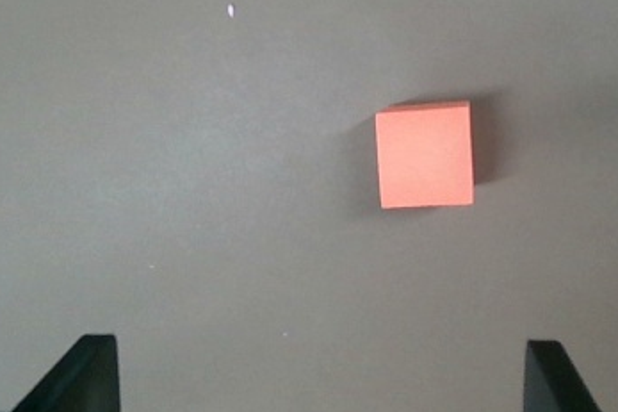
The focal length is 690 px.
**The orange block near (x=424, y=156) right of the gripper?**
yes

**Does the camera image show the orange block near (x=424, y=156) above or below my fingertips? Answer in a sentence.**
The orange block near (x=424, y=156) appears above the fingertips in the camera image.

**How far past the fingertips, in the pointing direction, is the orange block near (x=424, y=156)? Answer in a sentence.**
Looking down the gripper's axis, the fingertips are behind the orange block near (x=424, y=156) by 280 mm.

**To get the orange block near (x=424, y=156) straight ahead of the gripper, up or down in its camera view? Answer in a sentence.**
From the wrist cam's viewpoint, getting the tool on the orange block near (x=424, y=156) means going up.

